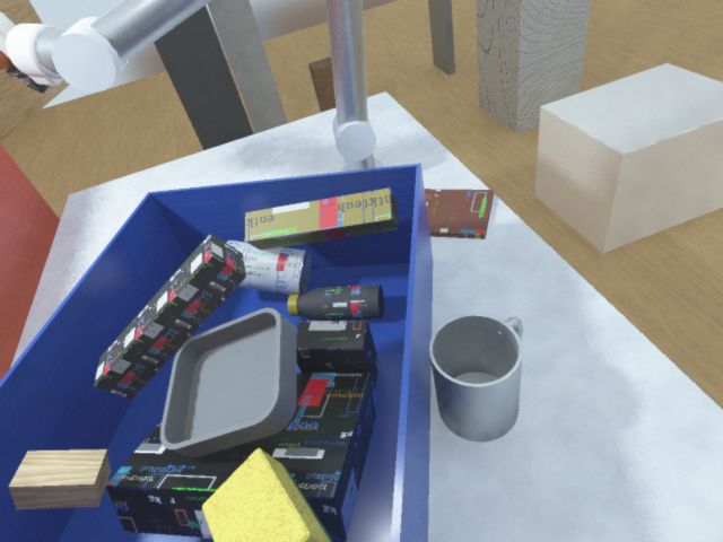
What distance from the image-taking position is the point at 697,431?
46.0 centimetres

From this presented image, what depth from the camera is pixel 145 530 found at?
422 millimetres

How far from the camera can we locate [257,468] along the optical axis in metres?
0.362

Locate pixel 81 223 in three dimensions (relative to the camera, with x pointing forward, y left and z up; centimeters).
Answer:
(101.3, 60.6, 10.4)

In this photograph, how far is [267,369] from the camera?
1.447 ft

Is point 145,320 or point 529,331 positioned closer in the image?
point 145,320

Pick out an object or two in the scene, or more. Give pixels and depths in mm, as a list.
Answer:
- tray (232, 385): 450 mm
- bottle (339, 303): 623 mm
- mug (478, 361): 537 mm
- box (171, 317): 460 mm

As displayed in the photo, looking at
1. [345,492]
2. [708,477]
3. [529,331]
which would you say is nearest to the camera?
[345,492]

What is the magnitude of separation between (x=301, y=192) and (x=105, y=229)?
1.819 feet

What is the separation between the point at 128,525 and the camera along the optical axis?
0.424 metres

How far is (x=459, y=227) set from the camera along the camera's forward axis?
0.742m

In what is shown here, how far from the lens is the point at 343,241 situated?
0.699 m

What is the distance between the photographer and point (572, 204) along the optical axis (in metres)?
1.722

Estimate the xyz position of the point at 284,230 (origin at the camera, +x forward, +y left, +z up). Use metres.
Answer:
(0.605, 0.100, 0.052)

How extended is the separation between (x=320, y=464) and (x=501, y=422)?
0.192m

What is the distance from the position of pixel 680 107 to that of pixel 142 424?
5.736ft

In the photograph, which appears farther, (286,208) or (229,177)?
(229,177)

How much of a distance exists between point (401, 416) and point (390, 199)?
0.298m
